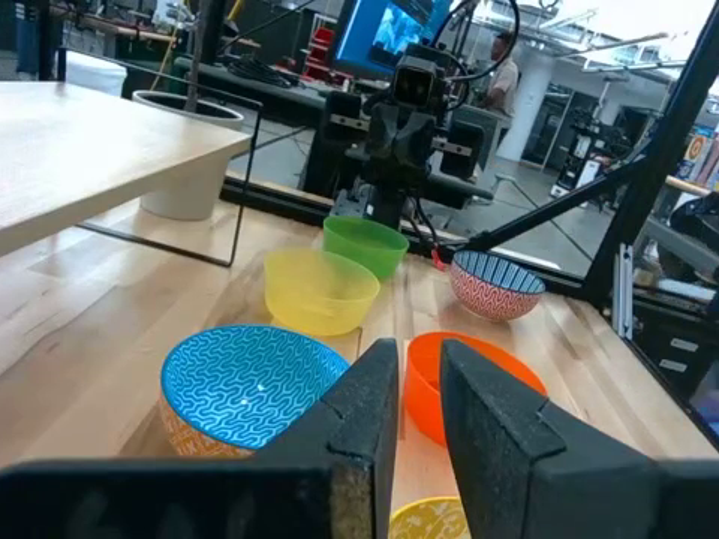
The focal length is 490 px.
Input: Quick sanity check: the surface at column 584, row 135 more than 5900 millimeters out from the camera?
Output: no
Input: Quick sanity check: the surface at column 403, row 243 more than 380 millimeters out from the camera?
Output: yes
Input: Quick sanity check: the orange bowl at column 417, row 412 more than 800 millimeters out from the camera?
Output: no
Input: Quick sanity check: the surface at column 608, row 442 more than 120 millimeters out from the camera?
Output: no
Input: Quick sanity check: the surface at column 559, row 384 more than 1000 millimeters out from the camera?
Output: no
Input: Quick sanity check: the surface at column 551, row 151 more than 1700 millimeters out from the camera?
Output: yes
